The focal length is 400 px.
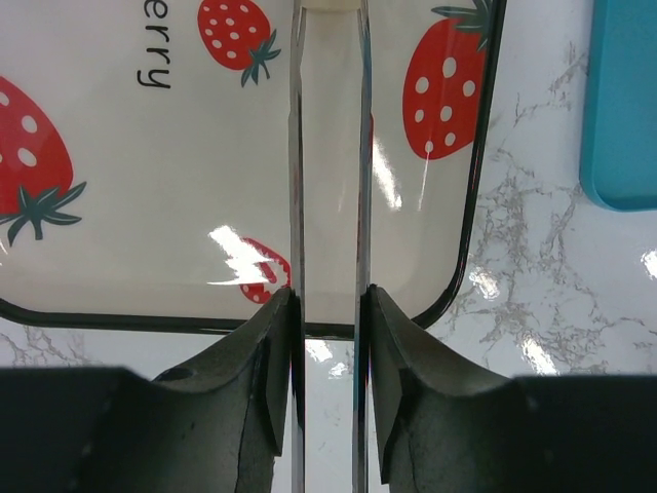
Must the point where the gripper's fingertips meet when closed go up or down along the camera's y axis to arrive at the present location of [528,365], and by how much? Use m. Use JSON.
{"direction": "down", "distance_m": 0.055}

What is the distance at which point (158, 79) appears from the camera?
0.197 meters

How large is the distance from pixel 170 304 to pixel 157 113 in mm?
101

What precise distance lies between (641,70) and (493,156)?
0.279 ft

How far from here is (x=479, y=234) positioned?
228 mm

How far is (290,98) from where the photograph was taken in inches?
7.87

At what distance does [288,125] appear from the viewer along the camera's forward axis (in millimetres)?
204

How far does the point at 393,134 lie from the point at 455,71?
42mm

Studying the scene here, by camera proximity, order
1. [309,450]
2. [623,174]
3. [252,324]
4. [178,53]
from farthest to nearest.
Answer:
[309,450]
[623,174]
[178,53]
[252,324]

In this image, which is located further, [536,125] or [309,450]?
[309,450]

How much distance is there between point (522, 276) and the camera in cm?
23.5

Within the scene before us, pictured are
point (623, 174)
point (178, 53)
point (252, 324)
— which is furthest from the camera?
point (623, 174)

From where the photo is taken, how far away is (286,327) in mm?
114

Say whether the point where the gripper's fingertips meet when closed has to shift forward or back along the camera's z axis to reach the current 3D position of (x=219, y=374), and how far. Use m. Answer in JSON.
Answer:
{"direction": "back", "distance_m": 0.075}

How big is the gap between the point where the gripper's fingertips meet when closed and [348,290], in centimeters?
8.0

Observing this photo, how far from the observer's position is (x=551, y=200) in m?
0.225

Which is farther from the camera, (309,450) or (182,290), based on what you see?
(309,450)

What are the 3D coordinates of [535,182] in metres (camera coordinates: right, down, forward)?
(0.111, -0.036, 0.221)

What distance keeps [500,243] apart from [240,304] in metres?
0.151

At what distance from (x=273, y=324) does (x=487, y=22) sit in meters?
0.175

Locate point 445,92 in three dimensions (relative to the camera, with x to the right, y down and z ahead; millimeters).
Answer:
(56, -78, 202)

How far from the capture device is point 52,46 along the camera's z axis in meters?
0.191

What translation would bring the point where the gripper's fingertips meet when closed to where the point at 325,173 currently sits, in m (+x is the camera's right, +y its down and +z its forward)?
(-0.003, -0.058, 0.062)

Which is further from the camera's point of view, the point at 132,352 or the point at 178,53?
the point at 132,352

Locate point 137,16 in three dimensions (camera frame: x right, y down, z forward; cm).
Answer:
(-9.4, -11.0, 18.9)

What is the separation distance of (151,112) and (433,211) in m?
0.154

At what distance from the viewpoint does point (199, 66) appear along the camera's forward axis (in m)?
0.196
